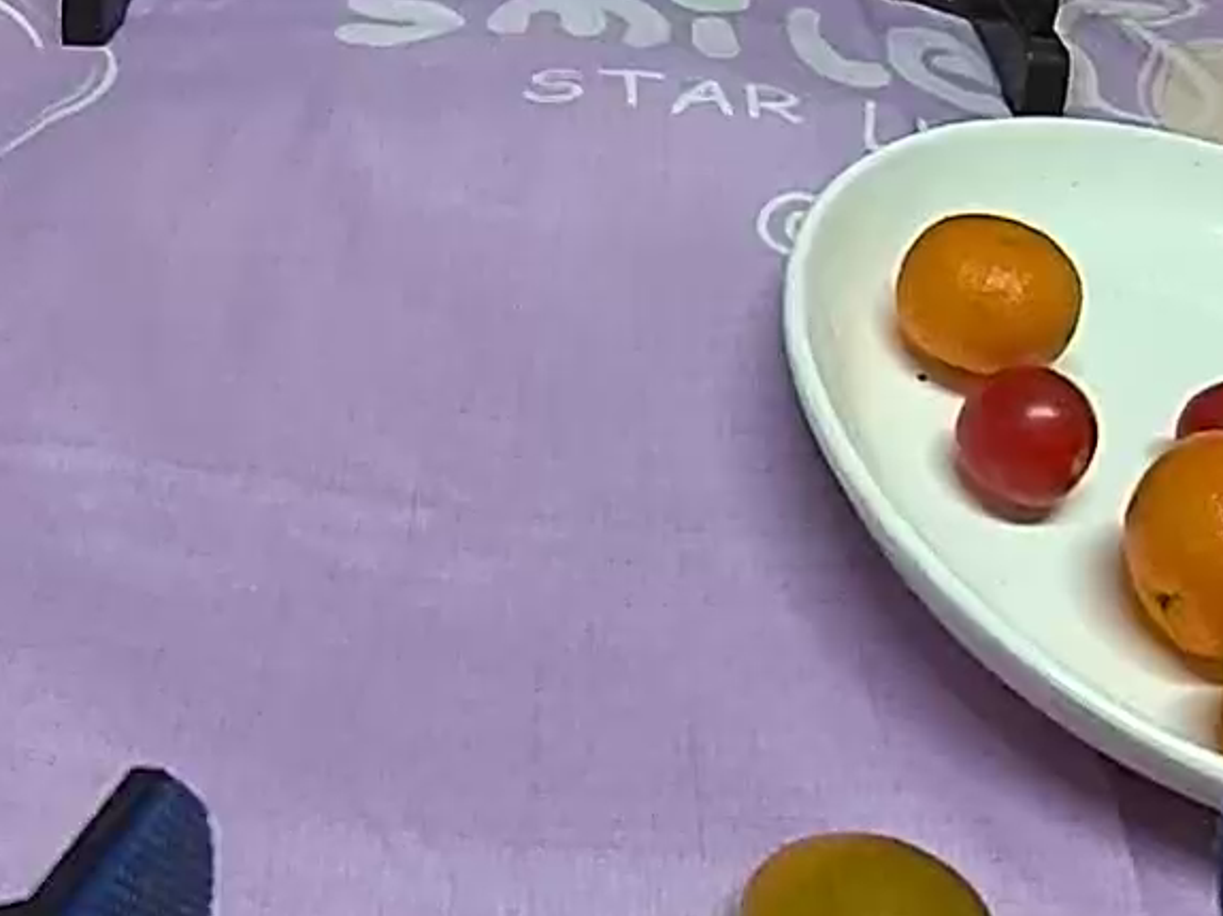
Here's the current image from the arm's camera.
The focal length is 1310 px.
<question>If the camera were level and pointing due north, would the red tomato near column 1023, row 429 be toward the west or east?
A: west
B: east</question>
<answer>B: east</answer>
<question>The red tomato near column 1023, row 429 sits toward which compass direction, west or east, if this photo was taken with the camera level and looking south?
A: west
B: east</question>
<answer>A: west</answer>
